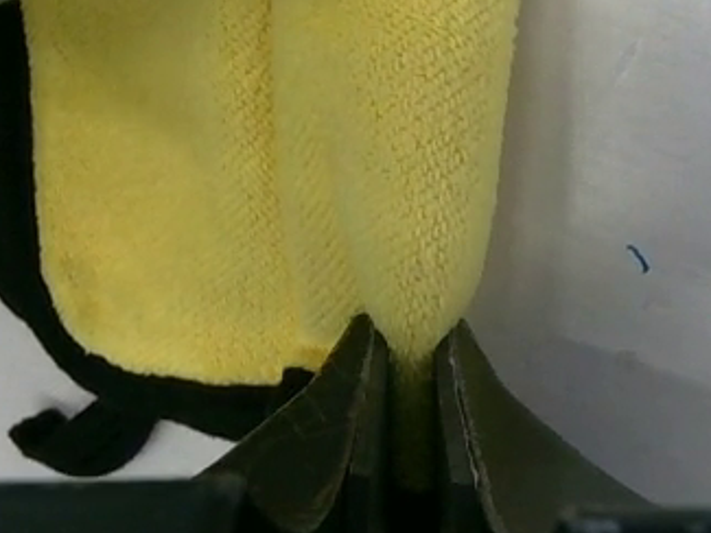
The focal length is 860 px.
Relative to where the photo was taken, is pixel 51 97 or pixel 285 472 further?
pixel 51 97

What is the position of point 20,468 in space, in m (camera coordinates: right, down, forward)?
(-0.086, 0.052, 0.229)

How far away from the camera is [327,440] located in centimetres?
9.2

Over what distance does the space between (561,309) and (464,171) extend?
0.031 meters

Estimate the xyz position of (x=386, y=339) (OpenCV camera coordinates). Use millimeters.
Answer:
(5, 12, 139)

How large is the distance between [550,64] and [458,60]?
0.017m

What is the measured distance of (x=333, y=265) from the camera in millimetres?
148

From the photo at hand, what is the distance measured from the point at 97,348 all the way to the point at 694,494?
0.384 ft

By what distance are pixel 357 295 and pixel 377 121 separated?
0.100 feet

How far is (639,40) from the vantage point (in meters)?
0.128

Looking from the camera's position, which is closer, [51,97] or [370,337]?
[370,337]

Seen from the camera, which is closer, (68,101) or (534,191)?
(534,191)

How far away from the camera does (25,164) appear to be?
185mm

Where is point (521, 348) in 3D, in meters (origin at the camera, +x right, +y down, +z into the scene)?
(0.030, 0.014, 0.152)

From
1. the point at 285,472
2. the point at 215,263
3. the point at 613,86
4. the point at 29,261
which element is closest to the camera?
the point at 285,472

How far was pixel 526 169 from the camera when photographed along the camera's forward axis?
0.143 meters

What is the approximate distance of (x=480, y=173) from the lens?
0.442 ft

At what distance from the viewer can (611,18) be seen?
129mm

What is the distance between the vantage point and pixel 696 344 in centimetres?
13.6

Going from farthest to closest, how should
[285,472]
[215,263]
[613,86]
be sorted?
[215,263], [613,86], [285,472]

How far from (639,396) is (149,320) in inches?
3.69

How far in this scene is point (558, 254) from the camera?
0.471 ft
